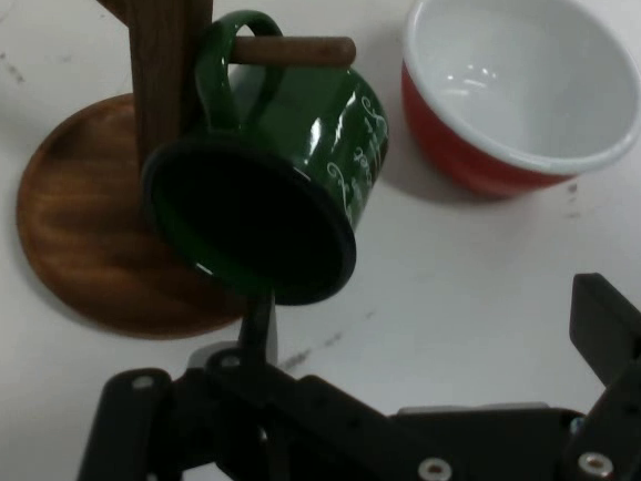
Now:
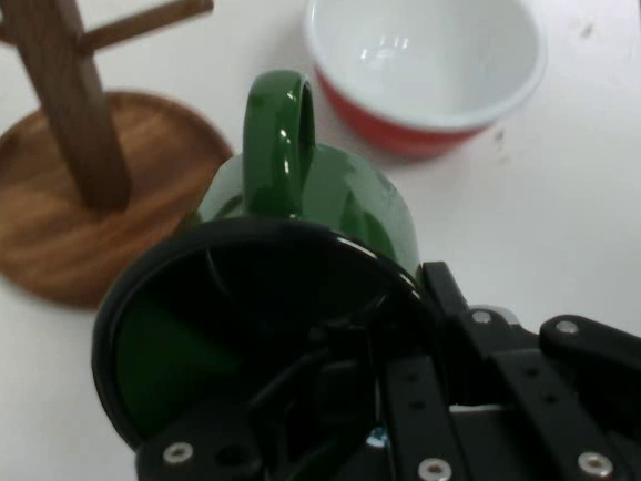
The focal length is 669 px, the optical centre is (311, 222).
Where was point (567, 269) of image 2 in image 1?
hidden
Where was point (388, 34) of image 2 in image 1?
[477, 62]
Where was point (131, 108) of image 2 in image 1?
hidden
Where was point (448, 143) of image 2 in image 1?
[529, 186]
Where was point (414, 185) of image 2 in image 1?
[480, 222]
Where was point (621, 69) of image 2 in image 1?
out of view
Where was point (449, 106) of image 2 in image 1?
[528, 148]
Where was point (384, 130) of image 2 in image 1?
[467, 159]
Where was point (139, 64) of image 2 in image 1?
hidden
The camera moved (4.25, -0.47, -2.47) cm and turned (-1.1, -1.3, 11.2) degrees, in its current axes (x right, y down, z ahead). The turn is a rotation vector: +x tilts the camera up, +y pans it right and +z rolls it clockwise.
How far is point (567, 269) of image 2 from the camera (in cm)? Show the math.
Match in image 1: hidden, so can't triangulate
Estimated depth ≈ 40.9 cm
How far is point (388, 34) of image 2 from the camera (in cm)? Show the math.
Match in image 1: (477, 62)
Lens distortion: small
With the camera's turn undone = (477, 62) rotated by (1.1, 1.3, -11.2) degrees = (458, 16)
Shift in x = 458 − 388 = 70 px
Pixels from centre = 458 − 311 = 147 px
Depth = (focal length × move right − pixels from centre × move ahead) / shift = (669 × 4.25 − 147 × (-2.47)) / 70 = (2843.25 − (-363.09)) / 70 = 3206.34 / 70 = 45.8 cm
